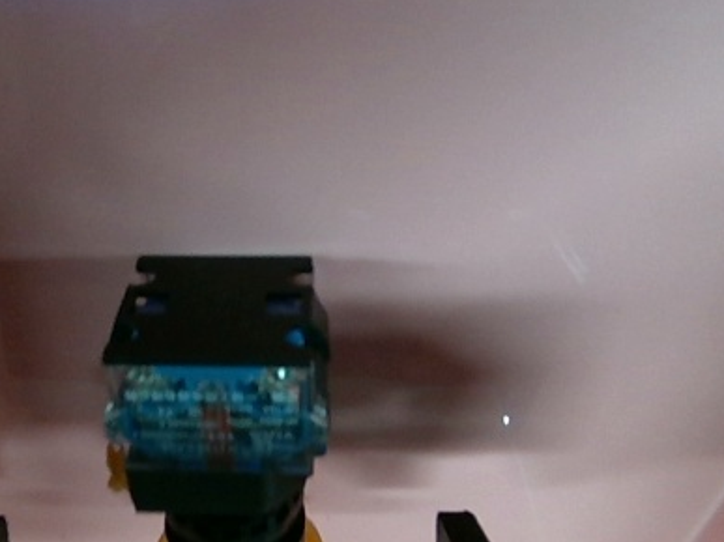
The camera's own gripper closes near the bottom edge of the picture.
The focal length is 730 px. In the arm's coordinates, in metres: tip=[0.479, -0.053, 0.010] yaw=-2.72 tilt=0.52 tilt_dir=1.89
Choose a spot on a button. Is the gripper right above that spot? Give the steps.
Button: at (219, 410)
Where the gripper would land: (223, 525)
Offset right in the image ≈ 0.004 m
Offset up in the image ≈ 0.057 m
Image right, in the arm's axes = (cos(yaw), sin(yaw)) = (cos(-2.72), sin(-2.72)) = (-0.912, -0.409)
Image up, in the arm's axes = (-sin(yaw), cos(yaw)) = (0.409, -0.912)
Move = offset right × image right + offset up × image up = 0.004 × (-0.912, -0.409) + 0.057 × (0.409, -0.912) = (0.020, -0.054) m
Goal = tip + move = (0.479, -0.053) + (0.020, -0.054) = (0.499, -0.107) m
Length of the move = √(0.020² + (-0.054)²) = 0.058 m
Lined up (within 0.02 m)? 0.058 ≥ 0.02, so no
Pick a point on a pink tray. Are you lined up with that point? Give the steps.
Pink tray: at (549, 167)
Where the gripper would land: (223, 525)
Offset right in the image ≈ 0.058 m
Offset up in the image ≈ 0.086 m
Image right, in the arm's axes = (cos(yaw), sin(yaw)) = (cos(-2.72), sin(-2.72)) = (-0.912, -0.409)
Image up, in the arm's axes = (-sin(yaw), cos(yaw)) = (0.409, -0.912)
Move = offset right × image right + offset up × image up = 0.058 × (-0.912, -0.409) + 0.086 × (0.409, -0.912) = (-0.018, -0.102) m
Goal = tip + move = (0.479, -0.053) + (-0.018, -0.102) = (0.461, -0.155) m
Length of the move = √((-0.018)² + (-0.102)²) = 0.104 m
Lined up (within 0.02 m)? 0.104 ≥ 0.02, so no
